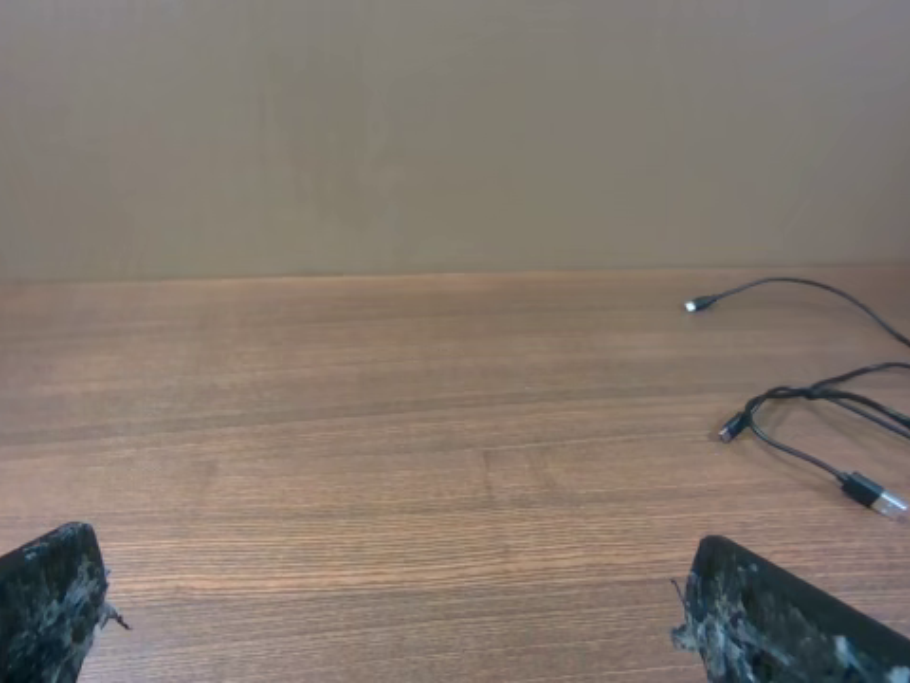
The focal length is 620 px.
Which way must you shift to be aligned with the smaller plug at x=865, y=492: left or right?
right

what's the forward distance to the smaller plug at x=865, y=492 from the fingertips along the gripper's pointing direction
(in centimetres) Just the number.
20.1

